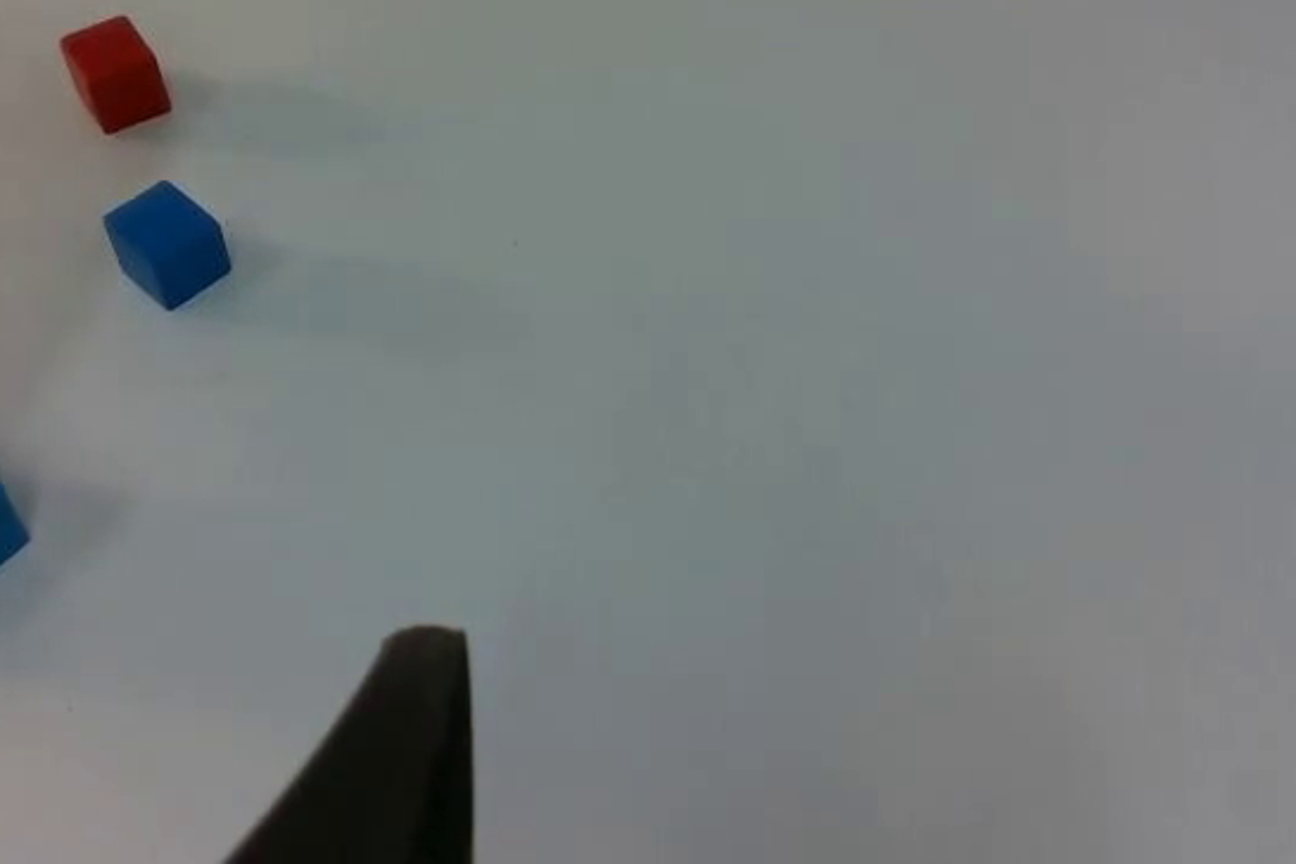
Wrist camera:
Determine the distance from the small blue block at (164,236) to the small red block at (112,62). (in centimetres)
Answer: The distance of the small blue block at (164,236) from the small red block at (112,62) is about 9.7 centimetres.
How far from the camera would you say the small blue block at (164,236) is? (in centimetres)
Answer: The small blue block at (164,236) appears at a camera distance of 49.9 centimetres.
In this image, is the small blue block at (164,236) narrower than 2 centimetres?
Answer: no
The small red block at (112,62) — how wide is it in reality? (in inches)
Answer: The span of the small red block at (112,62) from edge to edge is 1.3 inches.
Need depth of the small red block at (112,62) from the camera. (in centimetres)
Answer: From the viewpoint of this photo, the small red block at (112,62) is 55.7 centimetres away.
